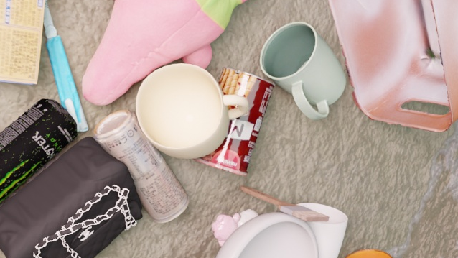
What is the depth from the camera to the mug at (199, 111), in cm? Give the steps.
Edges: (141, 82), (223, 140)
Actual size across the view ≈ 11.4 cm
Apparent size = sqrt((223 - 141)^2 + (140 - 82)^2) = 100 px
Focal length ≈ 660 px
Depth = focal length * actual size / apparent size = 660 * 11.4 / 100 = 75.2 cm
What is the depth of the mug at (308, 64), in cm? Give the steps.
Edges: (270, 35), (337, 100)
Actual size across the view ≈ 12.2 cm
Apparent size = sqrt((337 - 270)^2 + (100 - 35)^2) = 93 px
Depth = focal length * actual size / apparent size = 660 * 12.2 / 93 = 86.6 cm
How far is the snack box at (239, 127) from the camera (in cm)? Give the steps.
Edges: (248, 72), (219, 169)
Actual size across the view ≈ 12.6 cm
Apparent size = sqrt((248 - 219)^2 + (169 - 72)^2) = 101 px
Depth = focal length * actual size / apparent size = 660 * 12.6 / 101 = 82.3 cm
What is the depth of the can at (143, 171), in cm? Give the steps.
Edges: (107, 115), (177, 217)
Actual size across the view ≈ 14.5 cm
Apparent size = sqrt((177 - 107)^2 + (217 - 115)^2) = 124 px
Depth = focal length * actual size / apparent size = 660 * 14.5 / 124 = 77.2 cm
